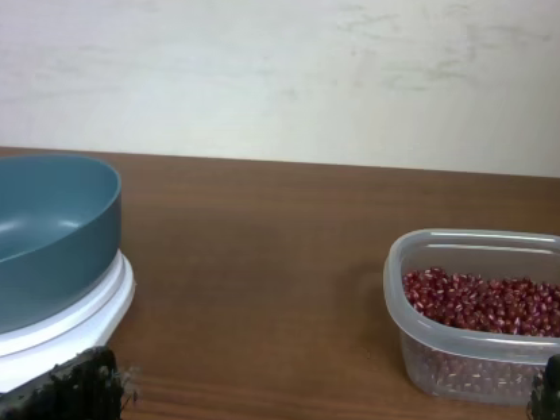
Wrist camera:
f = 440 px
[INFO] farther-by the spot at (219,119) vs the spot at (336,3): 101mm
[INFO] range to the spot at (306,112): 599mm
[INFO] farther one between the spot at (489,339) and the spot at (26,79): the spot at (26,79)
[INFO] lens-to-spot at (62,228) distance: 394mm
